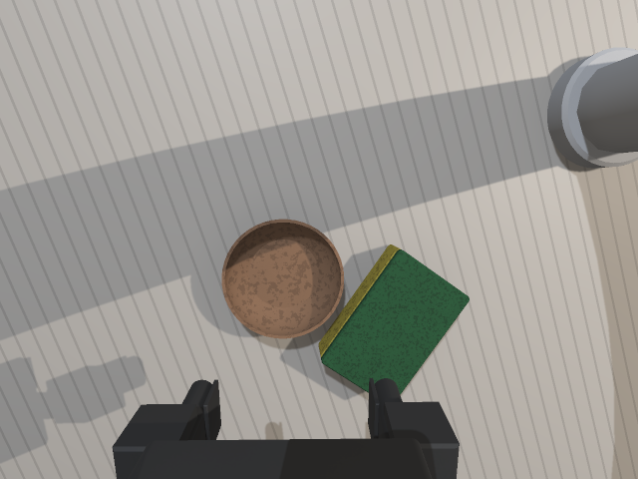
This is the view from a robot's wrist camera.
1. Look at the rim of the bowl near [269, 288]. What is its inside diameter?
~86 millimetres
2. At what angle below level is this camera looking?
~81°
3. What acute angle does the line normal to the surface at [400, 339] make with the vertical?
~0°
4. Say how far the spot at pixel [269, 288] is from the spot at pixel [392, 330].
~100 millimetres
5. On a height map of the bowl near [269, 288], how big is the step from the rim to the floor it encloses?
~21 millimetres
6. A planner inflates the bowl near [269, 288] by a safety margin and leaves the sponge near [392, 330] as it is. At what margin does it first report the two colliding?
~12 millimetres
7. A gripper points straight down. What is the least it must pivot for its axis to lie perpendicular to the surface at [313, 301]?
~39°
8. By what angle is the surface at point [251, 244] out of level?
~44°
